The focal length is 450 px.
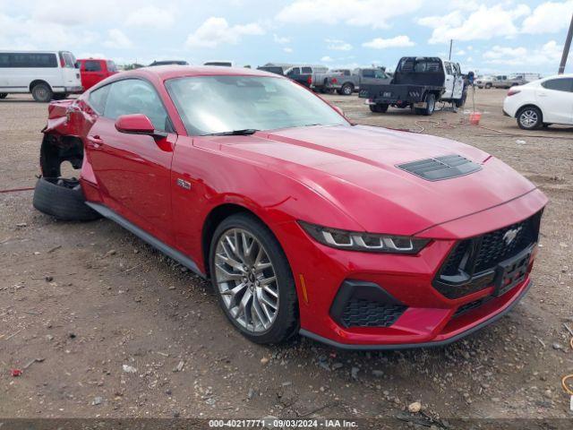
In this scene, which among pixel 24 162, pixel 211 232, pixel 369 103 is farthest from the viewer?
pixel 369 103

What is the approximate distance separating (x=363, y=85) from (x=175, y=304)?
14.3 m

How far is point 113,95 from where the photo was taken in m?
3.98

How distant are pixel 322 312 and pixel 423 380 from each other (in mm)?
713

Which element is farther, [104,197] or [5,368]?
[104,197]

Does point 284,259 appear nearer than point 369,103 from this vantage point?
Yes

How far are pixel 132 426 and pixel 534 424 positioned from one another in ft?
6.08

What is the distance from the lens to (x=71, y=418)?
2.09 meters

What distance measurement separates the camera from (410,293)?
2006 millimetres

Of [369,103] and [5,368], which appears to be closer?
[5,368]

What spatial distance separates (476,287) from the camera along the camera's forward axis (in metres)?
2.13

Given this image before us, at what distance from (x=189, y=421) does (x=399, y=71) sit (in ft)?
55.9

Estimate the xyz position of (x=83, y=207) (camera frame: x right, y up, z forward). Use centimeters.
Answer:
(-207, 8, 455)

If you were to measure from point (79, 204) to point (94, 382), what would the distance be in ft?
8.69

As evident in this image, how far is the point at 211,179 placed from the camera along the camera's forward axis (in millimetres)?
2600

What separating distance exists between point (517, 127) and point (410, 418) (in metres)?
12.7

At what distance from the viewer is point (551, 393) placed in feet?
7.42

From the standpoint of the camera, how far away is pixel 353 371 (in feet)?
7.90

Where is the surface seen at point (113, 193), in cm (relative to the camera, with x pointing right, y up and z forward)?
(-148, 18, 381)

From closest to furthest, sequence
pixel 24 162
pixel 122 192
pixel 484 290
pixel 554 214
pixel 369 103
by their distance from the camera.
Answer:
pixel 484 290 → pixel 122 192 → pixel 554 214 → pixel 24 162 → pixel 369 103

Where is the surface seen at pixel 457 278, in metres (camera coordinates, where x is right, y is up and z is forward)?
(0.79, -0.29, 2.06)

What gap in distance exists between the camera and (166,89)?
3227mm

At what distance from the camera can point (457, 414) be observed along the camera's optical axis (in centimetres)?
213
